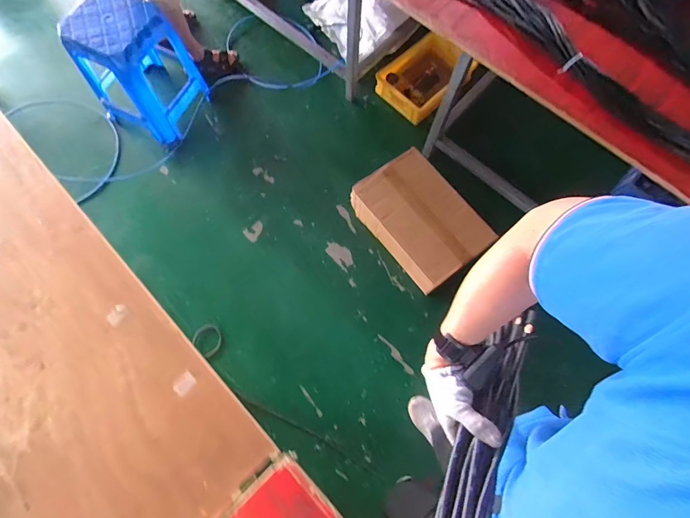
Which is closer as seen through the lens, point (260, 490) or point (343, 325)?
point (260, 490)

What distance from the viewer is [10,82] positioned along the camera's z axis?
192.6 cm

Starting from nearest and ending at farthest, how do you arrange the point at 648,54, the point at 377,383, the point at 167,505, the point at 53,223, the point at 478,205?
the point at 167,505
the point at 53,223
the point at 648,54
the point at 377,383
the point at 478,205

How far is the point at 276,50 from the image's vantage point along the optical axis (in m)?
2.069

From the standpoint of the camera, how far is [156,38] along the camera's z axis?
147.5 centimetres

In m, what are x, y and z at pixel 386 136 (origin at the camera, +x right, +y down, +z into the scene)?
(0.206, -0.606, 1.813)

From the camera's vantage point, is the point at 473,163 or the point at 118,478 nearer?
the point at 118,478

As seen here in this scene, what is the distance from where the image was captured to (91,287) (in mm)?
767

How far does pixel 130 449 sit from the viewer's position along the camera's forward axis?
66.5 centimetres

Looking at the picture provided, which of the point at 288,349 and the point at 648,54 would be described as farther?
the point at 288,349

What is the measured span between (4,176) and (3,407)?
1.613 ft

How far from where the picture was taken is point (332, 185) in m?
1.671

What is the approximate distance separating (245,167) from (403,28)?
103.3 centimetres

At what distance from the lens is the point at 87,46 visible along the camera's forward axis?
1338mm

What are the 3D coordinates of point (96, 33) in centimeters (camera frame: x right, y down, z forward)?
(-92.2, -83.9, 136.3)

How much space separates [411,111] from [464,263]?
78.0 cm

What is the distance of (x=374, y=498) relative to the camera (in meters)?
1.307

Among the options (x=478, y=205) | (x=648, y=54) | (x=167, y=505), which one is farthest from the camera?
(x=478, y=205)

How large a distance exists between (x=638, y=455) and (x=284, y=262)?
1460mm

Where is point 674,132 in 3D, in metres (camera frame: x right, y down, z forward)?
(0.743, -0.285, 0.828)

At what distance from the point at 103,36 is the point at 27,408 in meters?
1.328

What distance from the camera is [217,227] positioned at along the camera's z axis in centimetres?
162.8

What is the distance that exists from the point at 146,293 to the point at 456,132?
4.235ft
